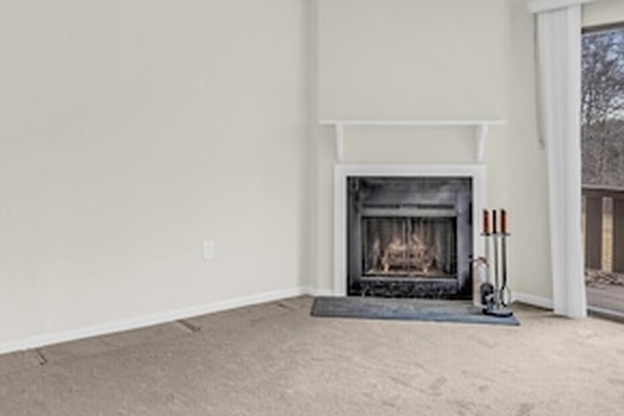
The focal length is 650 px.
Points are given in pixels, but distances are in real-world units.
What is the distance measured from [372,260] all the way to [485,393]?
1857 mm

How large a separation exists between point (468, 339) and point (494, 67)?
6.32ft

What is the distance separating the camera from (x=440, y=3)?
4.56 m

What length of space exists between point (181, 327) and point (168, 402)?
3.84 ft

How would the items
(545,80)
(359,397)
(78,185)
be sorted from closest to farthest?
(359,397) < (78,185) < (545,80)

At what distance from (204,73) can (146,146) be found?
642mm

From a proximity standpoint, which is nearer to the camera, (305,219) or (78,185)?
(78,185)

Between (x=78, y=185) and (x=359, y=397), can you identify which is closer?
(x=359, y=397)

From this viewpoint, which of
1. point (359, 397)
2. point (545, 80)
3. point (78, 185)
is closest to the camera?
point (359, 397)

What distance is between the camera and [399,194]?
15.5 ft

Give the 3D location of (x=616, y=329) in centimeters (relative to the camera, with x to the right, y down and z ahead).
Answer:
(186, 73, 417)

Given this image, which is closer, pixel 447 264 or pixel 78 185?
pixel 78 185

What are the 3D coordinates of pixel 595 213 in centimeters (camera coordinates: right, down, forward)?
(224, 2, 529)

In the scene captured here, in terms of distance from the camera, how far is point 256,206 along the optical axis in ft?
15.1

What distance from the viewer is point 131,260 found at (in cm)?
402

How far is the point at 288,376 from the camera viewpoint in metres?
3.27

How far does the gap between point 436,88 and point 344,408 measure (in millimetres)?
2546

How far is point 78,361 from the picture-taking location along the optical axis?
342cm

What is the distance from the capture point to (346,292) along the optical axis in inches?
189

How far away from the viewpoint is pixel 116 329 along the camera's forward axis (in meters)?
3.96

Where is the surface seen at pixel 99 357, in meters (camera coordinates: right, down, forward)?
(-1.13, 0.78, 3.50)

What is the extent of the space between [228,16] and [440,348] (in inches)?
98.8

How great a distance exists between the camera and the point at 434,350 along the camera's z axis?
3678mm
